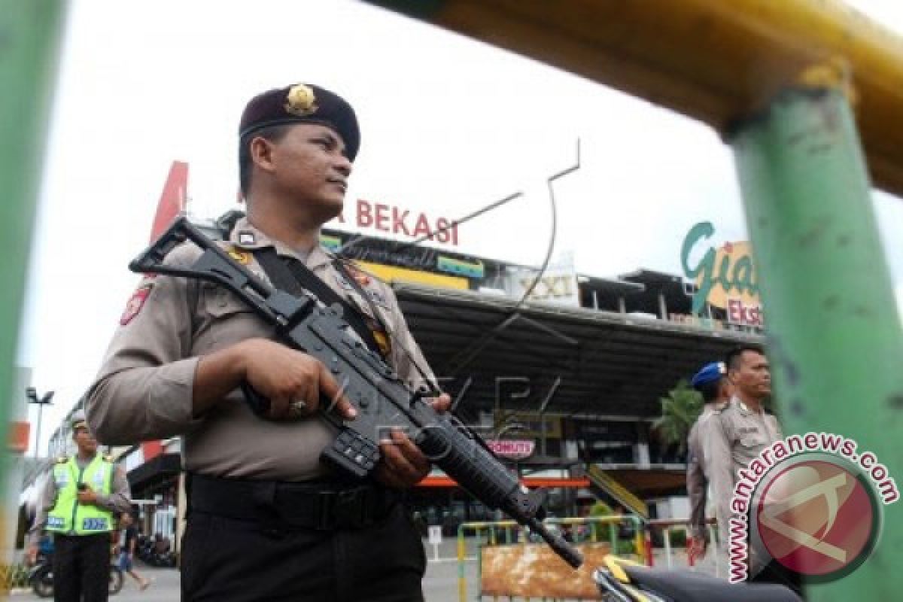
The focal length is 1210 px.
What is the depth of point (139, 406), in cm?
219.8
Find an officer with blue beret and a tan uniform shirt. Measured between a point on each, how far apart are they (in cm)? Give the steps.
Officer with blue beret: at (695, 454), depth ≈ 462.1 cm
Tan uniform shirt: at (211, 326), depth ≈ 236.1 cm
Gap in the image plane ≈ 149.8 cm
Depth gap = 462.1 - 236.1 = 226.0 cm
Straight-line distance = sqrt(gap in the image plane^2 + depth gap^2) = sqrt(149.8^2 + 226.0^2) = 271.1 cm
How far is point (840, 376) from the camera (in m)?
1.588
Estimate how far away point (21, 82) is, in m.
1.491
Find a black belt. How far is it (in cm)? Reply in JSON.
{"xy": [292, 503], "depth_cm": 221.0}
